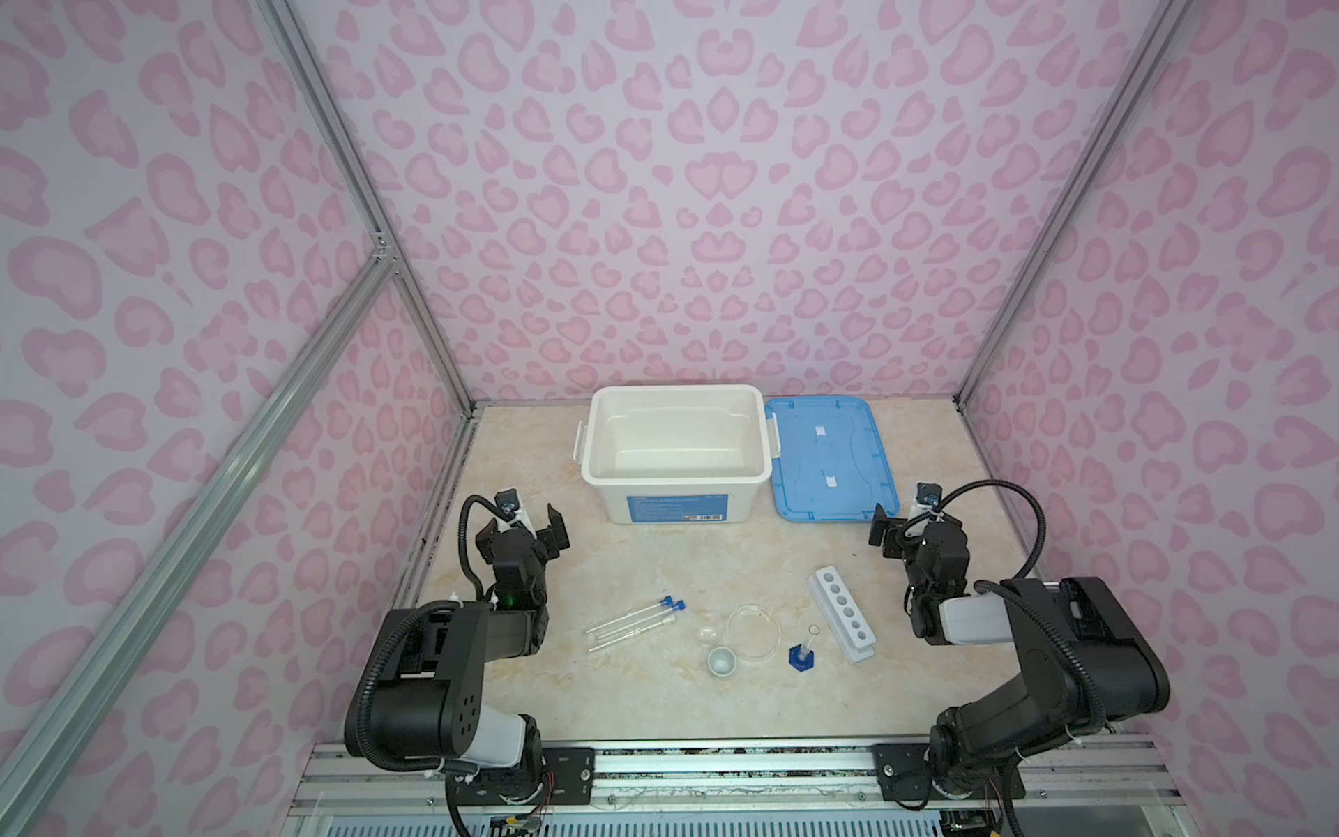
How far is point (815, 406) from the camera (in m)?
1.220
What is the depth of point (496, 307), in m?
1.067
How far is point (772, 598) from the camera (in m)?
0.919
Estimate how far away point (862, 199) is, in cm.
91.8
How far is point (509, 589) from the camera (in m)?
0.712
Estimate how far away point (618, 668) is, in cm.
85.0
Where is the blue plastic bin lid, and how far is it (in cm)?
(830, 446), 113.6 cm
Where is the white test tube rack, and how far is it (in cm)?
(850, 632), 83.9 cm
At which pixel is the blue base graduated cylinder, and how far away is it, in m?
(801, 658), 0.850 m
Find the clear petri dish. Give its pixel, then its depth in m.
(753, 631), 0.888 m
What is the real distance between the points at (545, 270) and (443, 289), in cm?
21.2
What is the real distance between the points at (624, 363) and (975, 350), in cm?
78.7
